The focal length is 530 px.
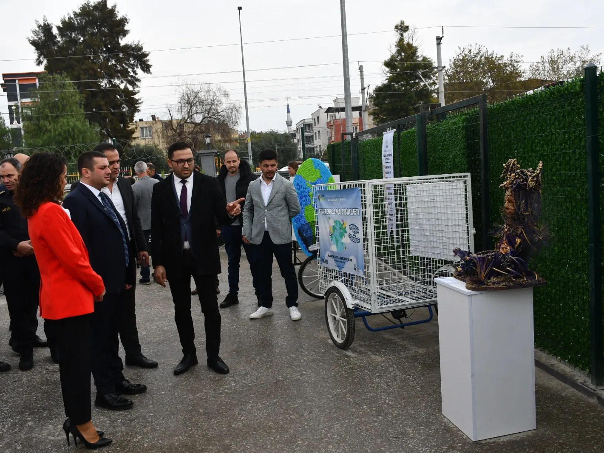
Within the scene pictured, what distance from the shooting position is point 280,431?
3.60 m

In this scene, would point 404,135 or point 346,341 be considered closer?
point 346,341

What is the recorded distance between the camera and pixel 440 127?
617 cm

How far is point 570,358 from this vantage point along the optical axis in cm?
417

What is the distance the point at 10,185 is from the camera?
5371 mm

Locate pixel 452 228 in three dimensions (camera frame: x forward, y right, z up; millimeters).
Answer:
(4913, 1398, -22)

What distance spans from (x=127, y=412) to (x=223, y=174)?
163 inches

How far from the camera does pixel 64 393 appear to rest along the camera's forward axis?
138 inches

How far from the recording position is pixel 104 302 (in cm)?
423

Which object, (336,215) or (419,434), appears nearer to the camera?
(419,434)

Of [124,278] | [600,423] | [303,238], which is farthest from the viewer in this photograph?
[303,238]

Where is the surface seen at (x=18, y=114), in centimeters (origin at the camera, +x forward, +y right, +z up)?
(4330, -2295, 906)

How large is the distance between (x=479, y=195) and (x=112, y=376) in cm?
378

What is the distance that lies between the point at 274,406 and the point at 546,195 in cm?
273

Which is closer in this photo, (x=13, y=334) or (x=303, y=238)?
(x=13, y=334)

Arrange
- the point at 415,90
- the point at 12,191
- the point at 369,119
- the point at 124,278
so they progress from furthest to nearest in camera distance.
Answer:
the point at 369,119, the point at 415,90, the point at 12,191, the point at 124,278

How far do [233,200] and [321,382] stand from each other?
3.72 m

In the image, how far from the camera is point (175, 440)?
360 cm

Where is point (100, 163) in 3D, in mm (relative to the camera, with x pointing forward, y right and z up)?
(4154, -1570, 491)

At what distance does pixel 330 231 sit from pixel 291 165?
5954 mm

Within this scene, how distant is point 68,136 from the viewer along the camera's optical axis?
129ft

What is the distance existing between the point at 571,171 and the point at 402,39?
4812cm

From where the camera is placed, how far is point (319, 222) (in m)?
5.59
